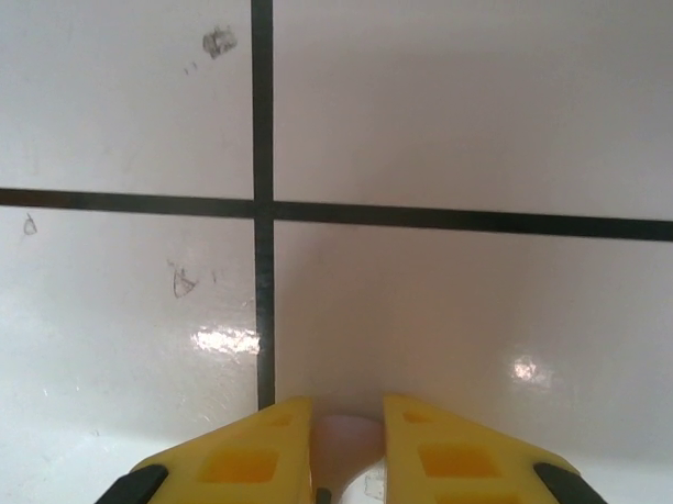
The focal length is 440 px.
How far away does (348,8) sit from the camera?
75 millimetres

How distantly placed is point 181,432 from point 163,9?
0.090 meters

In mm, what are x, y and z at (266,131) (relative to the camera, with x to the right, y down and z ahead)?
(-13, -23, 82)

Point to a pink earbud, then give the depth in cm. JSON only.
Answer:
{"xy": [344, 448], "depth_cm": 9.1}

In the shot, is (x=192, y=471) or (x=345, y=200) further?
(x=345, y=200)

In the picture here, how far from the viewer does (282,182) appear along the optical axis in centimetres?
8.4

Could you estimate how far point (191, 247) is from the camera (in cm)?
8.9

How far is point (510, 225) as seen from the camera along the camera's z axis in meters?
0.081

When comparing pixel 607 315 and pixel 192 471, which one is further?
pixel 607 315

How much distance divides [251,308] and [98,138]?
4.5 cm

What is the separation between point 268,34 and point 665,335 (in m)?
0.094

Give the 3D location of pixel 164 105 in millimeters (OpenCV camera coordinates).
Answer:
(-33, -28, 83)

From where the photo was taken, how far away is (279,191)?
84mm

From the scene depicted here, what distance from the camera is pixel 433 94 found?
77 mm

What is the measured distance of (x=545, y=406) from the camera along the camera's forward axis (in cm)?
8.9

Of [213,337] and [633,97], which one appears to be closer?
[633,97]

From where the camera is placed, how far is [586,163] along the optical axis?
0.077 meters
